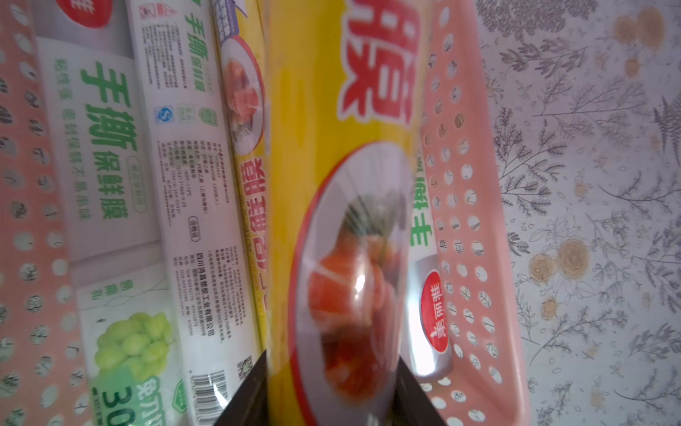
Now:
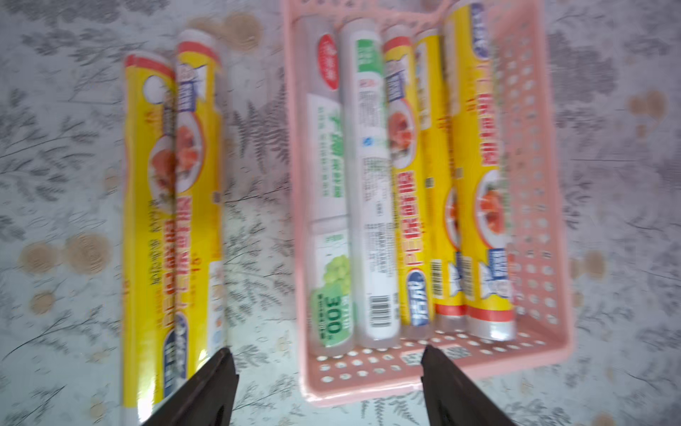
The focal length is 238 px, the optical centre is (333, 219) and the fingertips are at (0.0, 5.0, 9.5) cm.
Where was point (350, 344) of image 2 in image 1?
out of view
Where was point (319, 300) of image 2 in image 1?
[95, 397]
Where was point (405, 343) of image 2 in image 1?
out of view
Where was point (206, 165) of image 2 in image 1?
out of view
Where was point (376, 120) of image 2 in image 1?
[177, 76]
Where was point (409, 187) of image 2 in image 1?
[258, 184]
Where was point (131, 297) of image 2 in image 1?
out of view
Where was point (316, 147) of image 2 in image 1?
[60, 133]
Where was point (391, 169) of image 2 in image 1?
[232, 157]
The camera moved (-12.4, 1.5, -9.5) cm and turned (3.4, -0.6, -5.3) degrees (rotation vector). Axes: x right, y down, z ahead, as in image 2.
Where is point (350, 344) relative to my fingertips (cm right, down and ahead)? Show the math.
In image 1: out of view, so can't triangulate
Depth: about 22.2 cm
Right of the camera: about 1.6 cm
Down from the camera: about 10.9 cm
Offset = (right, down, depth) - fingertips = (1.6, 10.9, 22.2) - (0.0, 5.0, 9.5) = (1.6, 5.9, 12.7) cm
Would closing now pinch that exact spot? no
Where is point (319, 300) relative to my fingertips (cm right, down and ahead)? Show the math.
In image 1: (95, 397)
Lens distortion: small
Corrected for the turn = (95, 397) rotated by (-3.4, 0.6, 5.3) degrees = (73, 394)
Parallax in x = 73 - 319 = -246 px
Pixels from centre = 73 - 333 = -260 px
Depth = (focal length * move right - pixels from centre * move ahead) / parallax = (238 * (-12.4) - (-260) * (-9.5)) / (-246) = (-2951.2 - 2470) / (-246) = -5421.2 / (-246) = 22.0 cm
Right of the camera: about -1.2 cm
Down from the camera: about 7.0 cm
Offset = (right, down, depth) - fingertips = (-1.2, 7.0, 22.0) - (0.0, 5.0, 9.5) = (-1.2, 2.0, 12.5) cm
Would closing now pinch that exact spot? no
